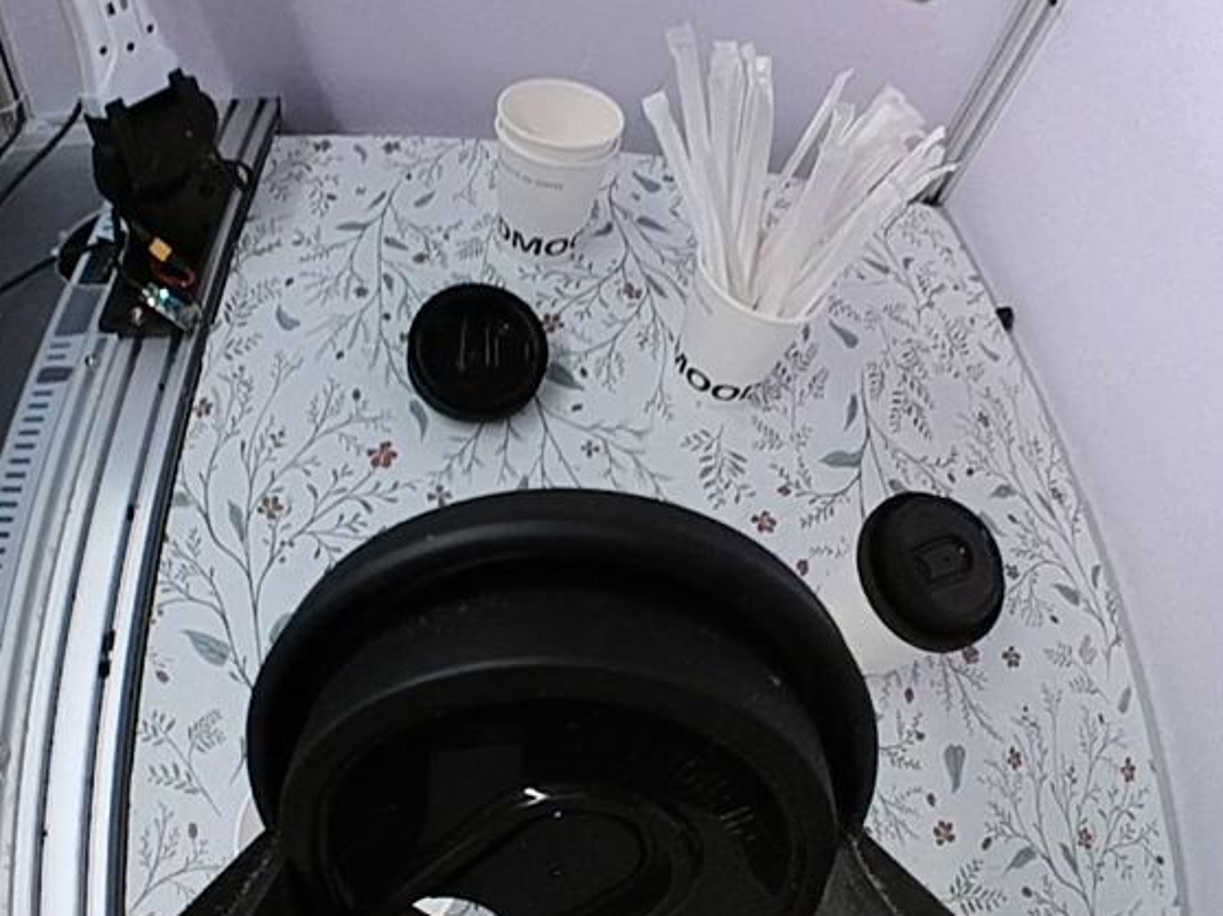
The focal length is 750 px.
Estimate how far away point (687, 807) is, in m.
0.083
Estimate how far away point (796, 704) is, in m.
0.083
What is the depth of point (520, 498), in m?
0.086
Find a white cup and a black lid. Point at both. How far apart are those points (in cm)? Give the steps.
White cup: pixel (542, 193), depth: about 49.4 cm
Black lid: pixel (481, 356), depth: about 46.7 cm
Offset in the image plane: about 12.7 cm
Depth offset = 49.4 - 46.7 = 2.7 cm
Straight-line distance = sqrt(offset in the image plane^2 + depth offset^2) = sqrt(12.7^2 + 2.7^2) = 13.0 cm
